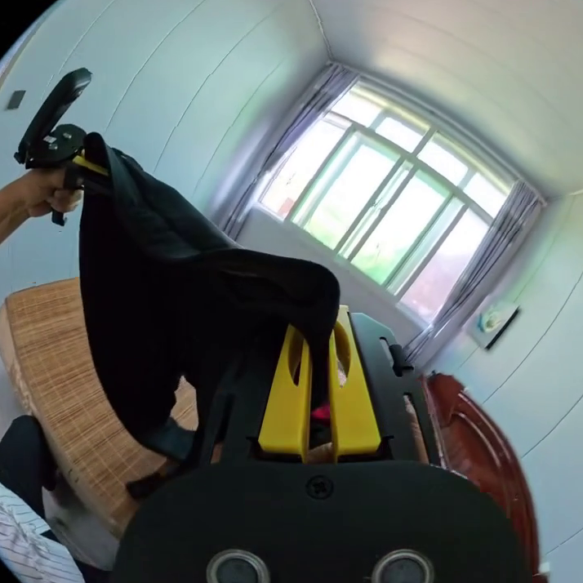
How far off is the spot at pixel (287,430) from whoever took this picture?
Options: 6.1 cm | 3.5 cm
Answer: 6.1 cm
Say how far the spot at pixel (349,498) is from the spot at pixel (340,485). (in centimetres)
Answer: 0.4 cm
Tell me how far it is between the spot at pixel (346,507) and the spot at pixel (275,416).
Options: 6.0 cm | 3.6 cm
Answer: 3.6 cm
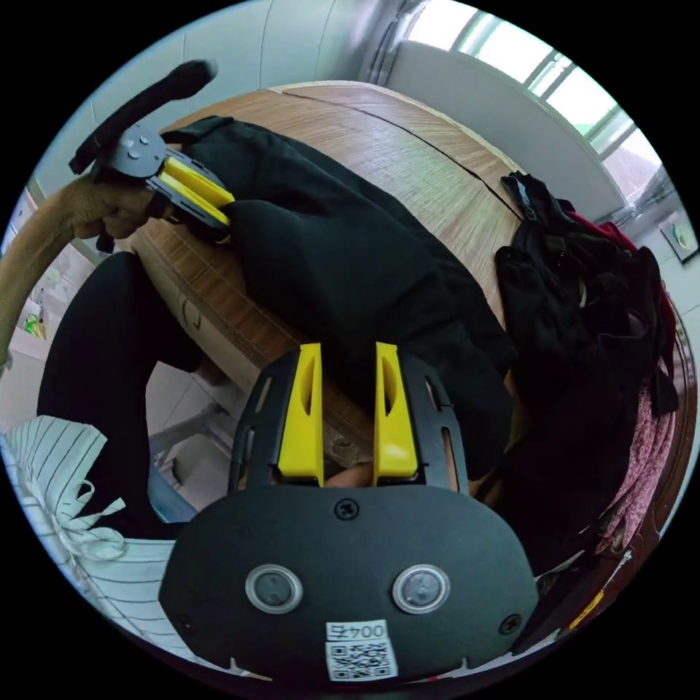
How far off is the spot at pixel (485,208) from whoever took this picture?
Options: 35.8 cm | 62.1 cm
Answer: 35.8 cm
Say how far the spot at pixel (228,286) is from the spot at pixel (269,455).
Options: 62.7 cm | 37.3 cm | 22.2 cm | 13.2 cm
Answer: 22.2 cm
Tell me how far it is between the spot at pixel (198,324) and the spot at pixel (435,220).
Options: 12.5 cm | 41.4 cm | 22.8 cm | 6.9 cm
Answer: 41.4 cm
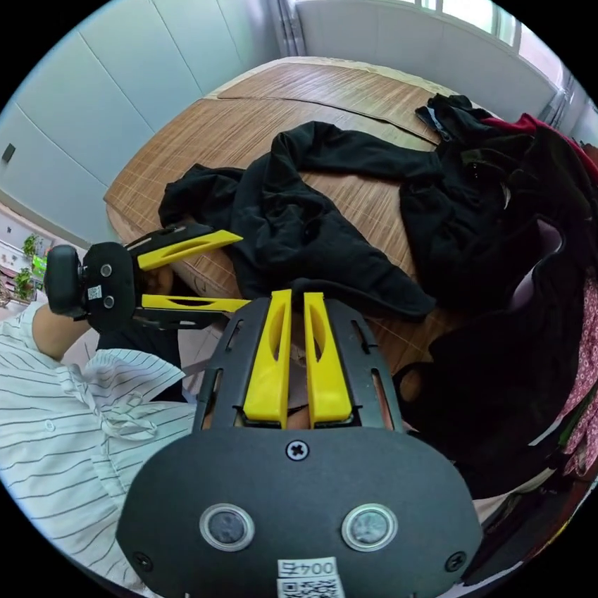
How far off is the spot at pixel (198,344) from whoever took this picture?
Options: 194.7 cm | 99.0 cm | 382.8 cm
Answer: 99.0 cm
Say how far the spot at pixel (473,264) is from the spot at pixel (246,250).
Options: 41.3 cm | 65.4 cm | 26.1 cm
Answer: 41.3 cm
Tell me how far it is between the spot at pixel (198,344) and the spot at pixel (338,168).
Options: 70.9 cm | 103.5 cm
Answer: 103.5 cm
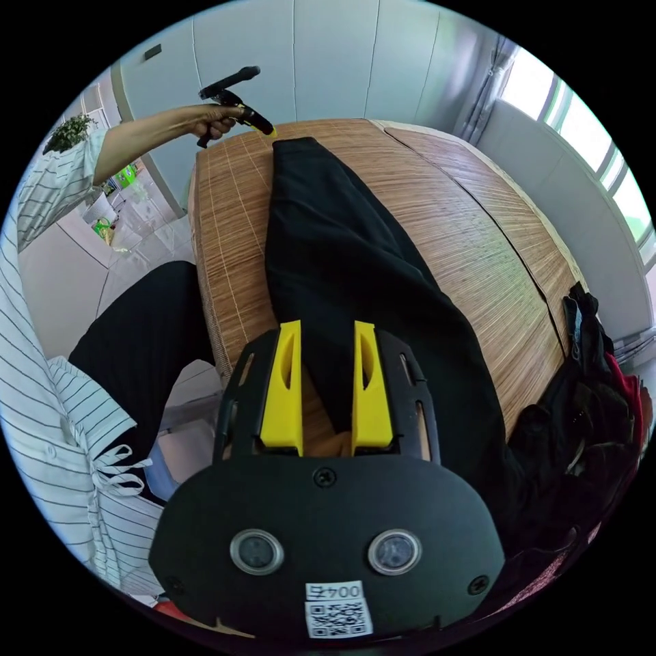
How far off is the spot at pixel (440,180) from whoever took this picture?
Options: 78.8 cm | 40.2 cm
Answer: 40.2 cm
Say how far the spot at pixel (426,193) is from the spot at pixel (465,257).
Options: 21.1 cm | 10.0 cm
Answer: 21.1 cm
Tell me how far it is between the spot at pixel (440,180) and the spot at pixel (432,277).
Options: 25.3 cm | 41.3 cm
Answer: 41.3 cm
